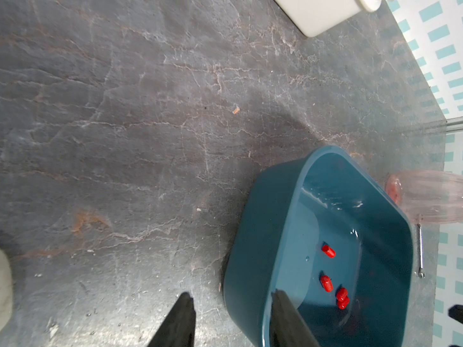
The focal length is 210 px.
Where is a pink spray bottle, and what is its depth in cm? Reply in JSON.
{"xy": [436, 199], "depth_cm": 32.9}
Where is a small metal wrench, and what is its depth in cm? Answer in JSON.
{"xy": [421, 251], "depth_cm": 48.0}
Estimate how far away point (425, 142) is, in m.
0.509
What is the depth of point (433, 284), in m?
0.551
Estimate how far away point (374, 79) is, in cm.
35.3
